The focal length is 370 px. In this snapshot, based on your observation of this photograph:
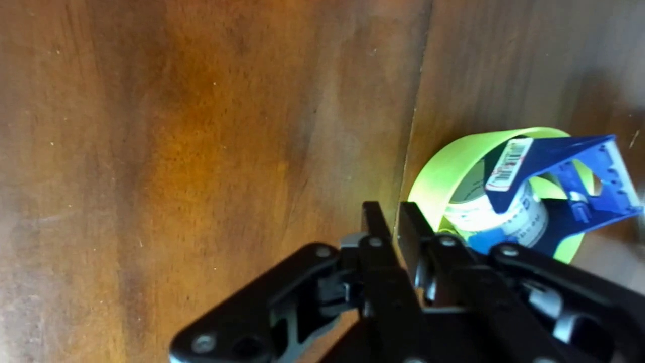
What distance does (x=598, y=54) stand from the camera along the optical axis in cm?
26.0

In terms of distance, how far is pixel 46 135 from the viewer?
0.514 ft

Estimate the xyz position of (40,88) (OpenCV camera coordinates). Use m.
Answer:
(-0.116, -0.039, 0.151)

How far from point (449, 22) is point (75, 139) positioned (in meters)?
0.199

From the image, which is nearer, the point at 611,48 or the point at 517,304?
the point at 517,304

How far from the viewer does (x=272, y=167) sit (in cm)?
19.6

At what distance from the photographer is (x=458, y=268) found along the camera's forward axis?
10.6 centimetres

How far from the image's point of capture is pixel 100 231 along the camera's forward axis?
17.6 cm

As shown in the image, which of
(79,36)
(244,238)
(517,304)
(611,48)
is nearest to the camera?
(517,304)

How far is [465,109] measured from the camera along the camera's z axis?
9.10 inches

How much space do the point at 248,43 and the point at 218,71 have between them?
0.019m

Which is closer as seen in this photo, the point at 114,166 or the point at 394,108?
the point at 114,166

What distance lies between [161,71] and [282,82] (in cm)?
5.5

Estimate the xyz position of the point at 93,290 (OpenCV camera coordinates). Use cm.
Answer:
(-11.5, 5.3, 18.4)

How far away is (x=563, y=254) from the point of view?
8.24 inches

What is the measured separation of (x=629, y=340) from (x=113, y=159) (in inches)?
7.62

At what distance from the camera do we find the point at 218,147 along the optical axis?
0.602ft

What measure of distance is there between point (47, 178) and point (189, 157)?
59 millimetres

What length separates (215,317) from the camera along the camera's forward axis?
0.091 meters

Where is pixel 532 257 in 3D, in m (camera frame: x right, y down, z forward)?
(0.065, 0.023, 0.117)

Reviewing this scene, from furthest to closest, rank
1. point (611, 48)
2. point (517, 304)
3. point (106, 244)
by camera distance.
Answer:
point (611, 48)
point (106, 244)
point (517, 304)

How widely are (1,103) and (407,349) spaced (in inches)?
6.94

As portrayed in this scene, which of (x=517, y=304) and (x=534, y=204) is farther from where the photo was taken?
(x=534, y=204)
